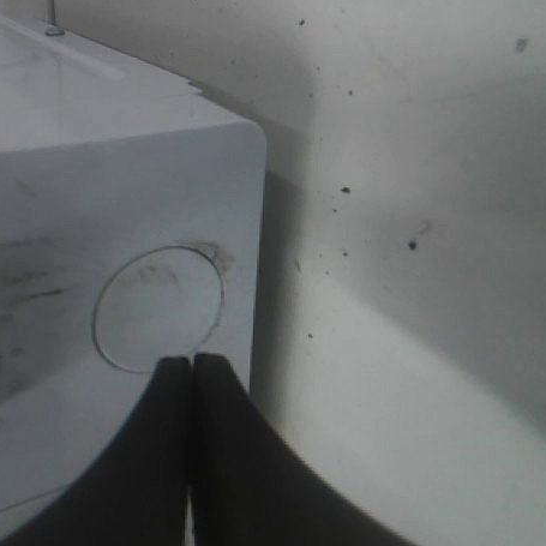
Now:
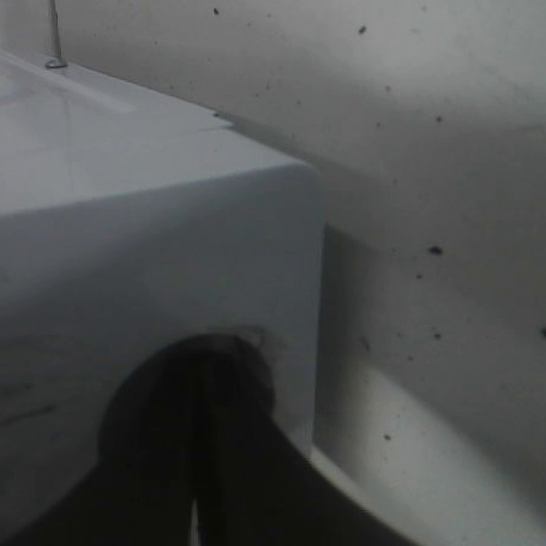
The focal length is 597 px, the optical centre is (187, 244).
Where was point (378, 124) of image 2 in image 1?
[311, 95]
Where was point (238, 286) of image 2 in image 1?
[198, 211]
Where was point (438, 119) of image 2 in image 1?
[350, 93]
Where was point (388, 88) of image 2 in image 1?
[318, 67]
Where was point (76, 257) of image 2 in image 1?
[80, 181]
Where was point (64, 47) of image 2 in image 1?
[58, 13]
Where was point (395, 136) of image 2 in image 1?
[322, 104]
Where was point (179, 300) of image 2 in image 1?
[154, 219]
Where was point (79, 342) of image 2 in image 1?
[81, 244]
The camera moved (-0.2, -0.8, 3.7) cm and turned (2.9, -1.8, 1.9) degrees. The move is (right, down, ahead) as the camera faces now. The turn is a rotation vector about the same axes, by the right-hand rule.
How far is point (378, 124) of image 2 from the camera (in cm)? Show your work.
Same point in image 1: (311, 95)
Lens distortion: small
Corrected for the turn = (311, 95) rotated by (-2.9, 1.8, -1.9) degrees = (325, 122)
Parallax in x = 325 - 378 = -53 px
Pixels from centre = 325 - 187 = 138 px
Depth = (focal length × move right - pixels from centre × move ahead) / parallax = (597 × (-0.2) - 138 × 3.7) / (-53) = (-119.4 - 510.6) / (-53) = -630 / (-53) = 11.9 cm
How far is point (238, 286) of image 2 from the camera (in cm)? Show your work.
Same point in image 1: (198, 211)
Lens distortion: small
Corrected for the turn = (198, 211) rotated by (-2.9, 1.8, -1.9) degrees = (216, 241)
Parallax in y = 241 - 286 = -45 px
Pixels from centre = 241 - 244 = -3 px
Depth = (focal length × move down - pixels from centre × move ahead) / parallax = (597 × (-0.8) - (-3) × 3.7) / (-45) = (-477.6 - (-11.1)) / (-45) = -466.5 / (-45) = 10.4 cm
